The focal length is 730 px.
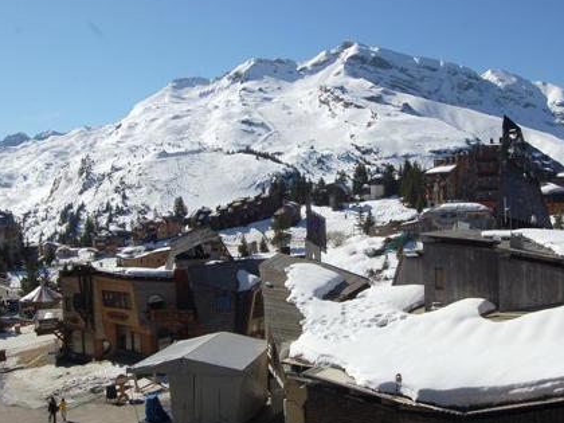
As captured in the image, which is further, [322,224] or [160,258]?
[160,258]

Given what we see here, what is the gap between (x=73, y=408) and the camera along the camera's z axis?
103 ft

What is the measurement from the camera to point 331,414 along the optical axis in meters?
16.5

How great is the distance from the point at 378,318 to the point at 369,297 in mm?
3192

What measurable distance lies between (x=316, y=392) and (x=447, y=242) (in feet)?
20.9

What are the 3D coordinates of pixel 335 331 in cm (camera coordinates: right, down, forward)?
(147, 331, 2011)

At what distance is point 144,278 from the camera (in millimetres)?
41258

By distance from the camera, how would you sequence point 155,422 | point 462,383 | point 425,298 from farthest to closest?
point 155,422 → point 425,298 → point 462,383

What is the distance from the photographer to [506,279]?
61.1ft

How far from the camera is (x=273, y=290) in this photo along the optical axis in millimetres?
29034

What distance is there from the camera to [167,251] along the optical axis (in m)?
69.5

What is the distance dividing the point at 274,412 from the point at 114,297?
19788 mm

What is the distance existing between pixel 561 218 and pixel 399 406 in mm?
61644

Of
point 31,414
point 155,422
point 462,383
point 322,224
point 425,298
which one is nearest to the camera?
point 462,383

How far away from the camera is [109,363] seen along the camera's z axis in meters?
40.3

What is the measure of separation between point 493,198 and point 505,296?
51.7 meters

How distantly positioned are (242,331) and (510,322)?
24.3m

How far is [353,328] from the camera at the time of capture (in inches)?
788

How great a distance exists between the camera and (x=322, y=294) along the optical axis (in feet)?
85.4

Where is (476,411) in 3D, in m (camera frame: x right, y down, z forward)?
(3.66, 3.77, 13.57)

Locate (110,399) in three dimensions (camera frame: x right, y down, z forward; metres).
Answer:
(-7.34, 8.08, 31.71)

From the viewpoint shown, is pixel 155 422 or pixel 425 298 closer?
pixel 425 298

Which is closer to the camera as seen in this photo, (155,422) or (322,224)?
(155,422)
